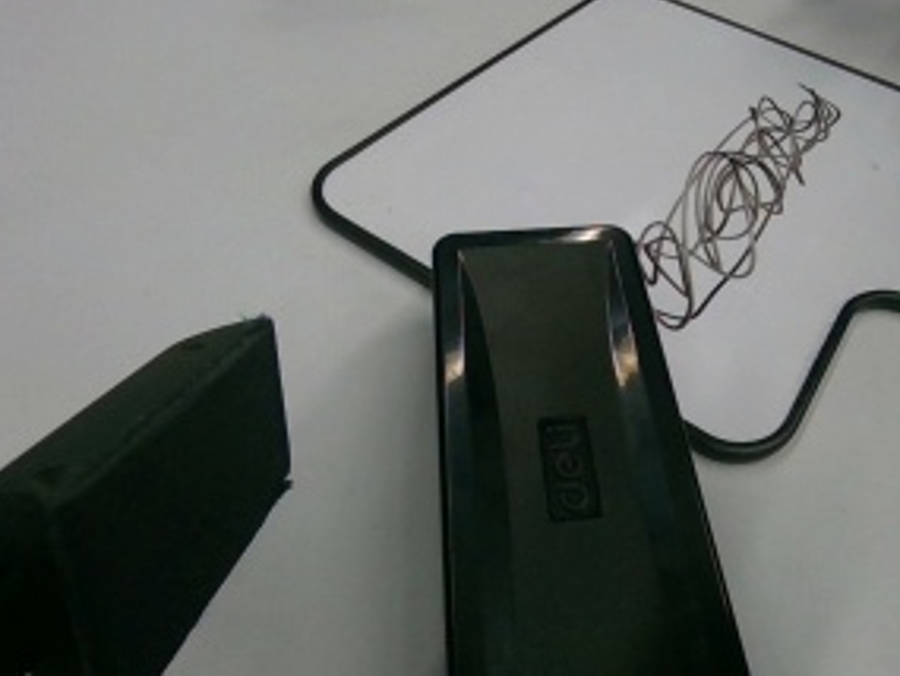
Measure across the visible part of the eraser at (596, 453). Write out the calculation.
Real size ≈ 4.8 cm
Edge pixels: (444, 459), (687, 450)
Size in the image = √((687 − 444)² + (459 − 450)²) = 243 px
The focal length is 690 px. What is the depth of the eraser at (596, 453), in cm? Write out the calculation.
Depth = focal length × real size ÷ size in the image = 690 × 4.8 ÷ 243 = 13.6 cm
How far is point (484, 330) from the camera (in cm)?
15.3
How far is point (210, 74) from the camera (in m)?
0.26
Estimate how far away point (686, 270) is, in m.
0.21
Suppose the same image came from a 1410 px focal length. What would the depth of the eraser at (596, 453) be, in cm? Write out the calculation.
Depth = focal length × real size ÷ size in the image = 1410 × 4.8 ÷ 243 = 27.9 cm
